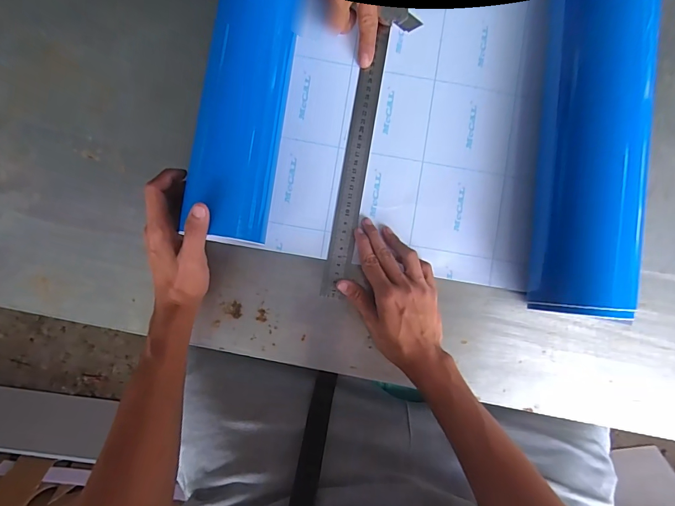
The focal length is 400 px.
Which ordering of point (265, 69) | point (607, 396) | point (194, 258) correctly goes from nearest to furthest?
1. point (194, 258)
2. point (265, 69)
3. point (607, 396)

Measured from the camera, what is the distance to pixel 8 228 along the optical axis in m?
0.442

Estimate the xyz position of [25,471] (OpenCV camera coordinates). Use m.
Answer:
(-0.820, 0.574, 1.054)

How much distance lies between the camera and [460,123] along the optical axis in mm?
476

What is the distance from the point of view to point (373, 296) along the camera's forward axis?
0.435 meters

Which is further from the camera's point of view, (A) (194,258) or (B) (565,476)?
(B) (565,476)

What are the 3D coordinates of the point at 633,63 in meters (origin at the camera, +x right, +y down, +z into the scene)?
(0.304, -0.194, 0.411)

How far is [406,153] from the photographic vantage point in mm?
471

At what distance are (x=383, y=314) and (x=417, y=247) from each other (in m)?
0.095

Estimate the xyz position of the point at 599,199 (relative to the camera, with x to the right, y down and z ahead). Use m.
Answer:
(0.273, -0.056, 0.418)

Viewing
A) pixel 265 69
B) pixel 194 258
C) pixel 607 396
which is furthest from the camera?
pixel 607 396

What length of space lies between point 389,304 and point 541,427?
25.0 centimetres

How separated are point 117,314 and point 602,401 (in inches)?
22.58

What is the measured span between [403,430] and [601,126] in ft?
1.290

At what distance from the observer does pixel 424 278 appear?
438 mm

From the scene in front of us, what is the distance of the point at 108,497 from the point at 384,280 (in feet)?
0.967

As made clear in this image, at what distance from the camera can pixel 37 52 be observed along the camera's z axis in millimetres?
446

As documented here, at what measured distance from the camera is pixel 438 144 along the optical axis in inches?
18.57

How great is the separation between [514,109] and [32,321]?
134.3 centimetres

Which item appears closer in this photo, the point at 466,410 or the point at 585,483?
the point at 466,410

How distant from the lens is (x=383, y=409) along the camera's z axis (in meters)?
0.474

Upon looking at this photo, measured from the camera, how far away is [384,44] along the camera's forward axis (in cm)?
47.7
